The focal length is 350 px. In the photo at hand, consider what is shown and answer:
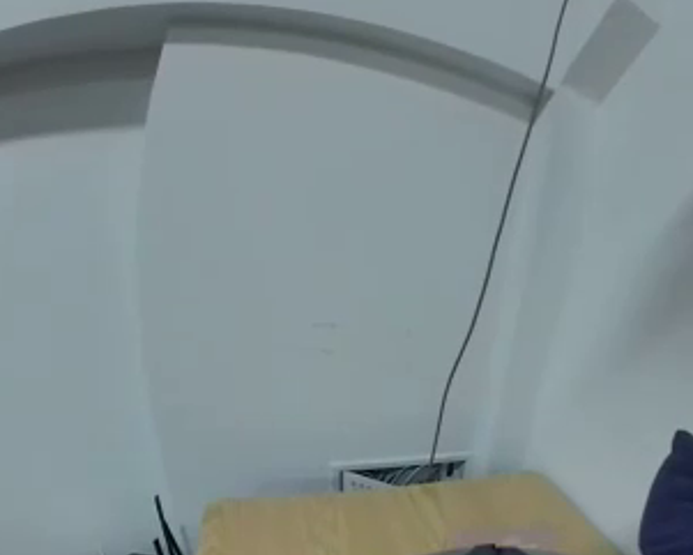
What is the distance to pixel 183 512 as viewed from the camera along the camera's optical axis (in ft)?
2.160

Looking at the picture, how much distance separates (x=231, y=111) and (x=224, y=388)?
1.499ft

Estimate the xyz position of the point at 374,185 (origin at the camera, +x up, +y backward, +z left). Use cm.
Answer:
(15.8, -62.5, -4.2)

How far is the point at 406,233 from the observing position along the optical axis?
63.6cm

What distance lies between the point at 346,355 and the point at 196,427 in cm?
31.6

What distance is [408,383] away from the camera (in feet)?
2.179

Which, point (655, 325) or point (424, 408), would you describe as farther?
point (424, 408)

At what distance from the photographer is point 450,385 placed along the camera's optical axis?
668 mm

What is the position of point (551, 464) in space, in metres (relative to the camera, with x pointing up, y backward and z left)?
(-0.376, -0.548, -0.398)

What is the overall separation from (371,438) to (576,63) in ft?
2.735

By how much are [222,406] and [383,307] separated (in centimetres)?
34.9

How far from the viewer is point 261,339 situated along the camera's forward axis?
0.640m

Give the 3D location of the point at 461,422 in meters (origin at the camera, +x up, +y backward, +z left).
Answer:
(-0.311, -0.679, -0.235)

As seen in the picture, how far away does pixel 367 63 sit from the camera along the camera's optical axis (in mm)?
598

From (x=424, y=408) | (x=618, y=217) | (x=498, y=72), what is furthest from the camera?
(x=424, y=408)

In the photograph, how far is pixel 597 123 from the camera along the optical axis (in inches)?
22.36

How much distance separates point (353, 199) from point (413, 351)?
296mm

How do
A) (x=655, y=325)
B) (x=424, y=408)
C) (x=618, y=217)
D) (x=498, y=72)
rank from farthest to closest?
(x=424, y=408) → (x=498, y=72) → (x=618, y=217) → (x=655, y=325)

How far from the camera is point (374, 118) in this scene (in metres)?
0.610

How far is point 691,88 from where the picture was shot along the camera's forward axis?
359 mm

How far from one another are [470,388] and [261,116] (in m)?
0.632

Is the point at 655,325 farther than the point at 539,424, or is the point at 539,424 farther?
the point at 539,424
